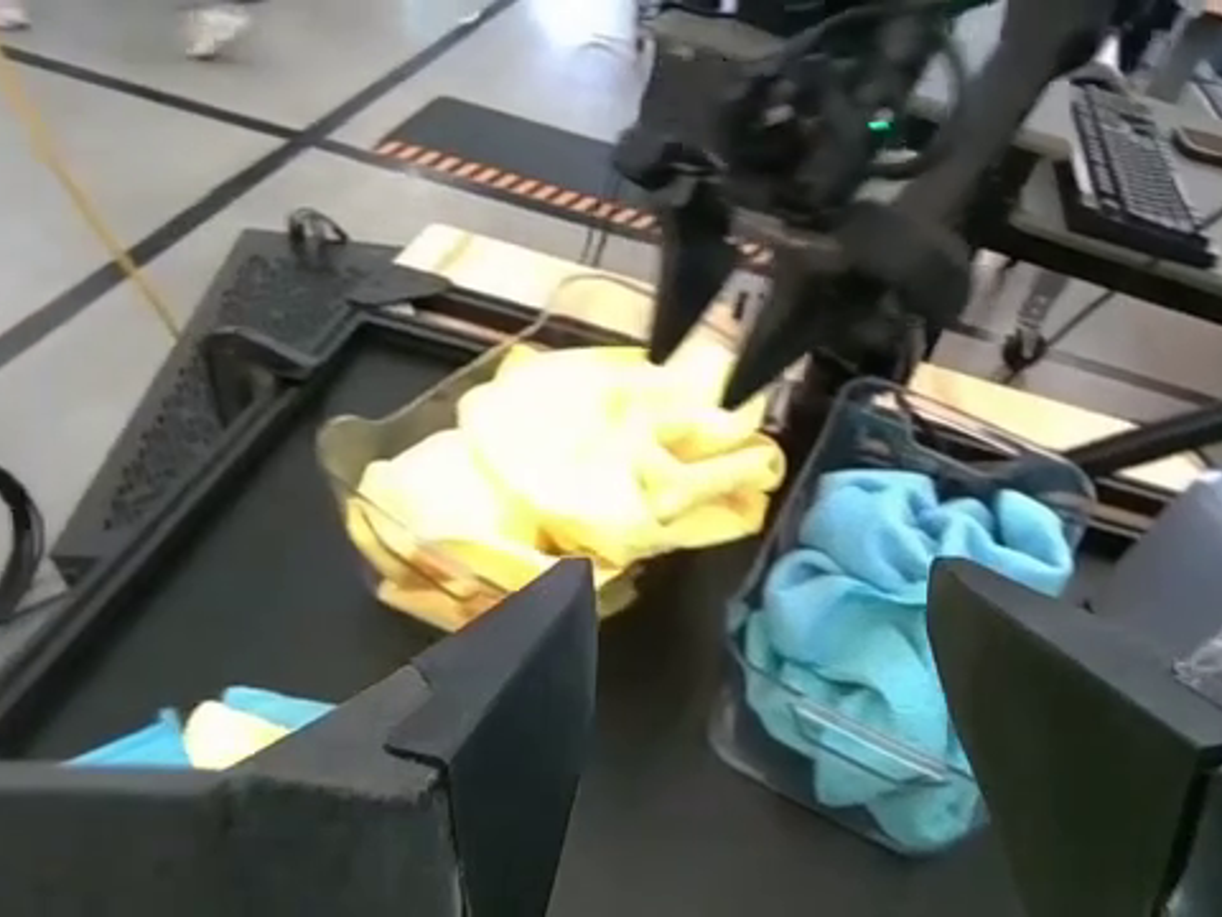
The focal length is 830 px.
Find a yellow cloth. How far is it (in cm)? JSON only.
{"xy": [594, 462], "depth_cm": 41.8}
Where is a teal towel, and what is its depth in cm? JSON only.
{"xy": [154, 742], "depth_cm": 35.5}
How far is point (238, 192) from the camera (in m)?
2.369
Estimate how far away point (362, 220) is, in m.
2.366
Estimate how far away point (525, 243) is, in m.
2.397
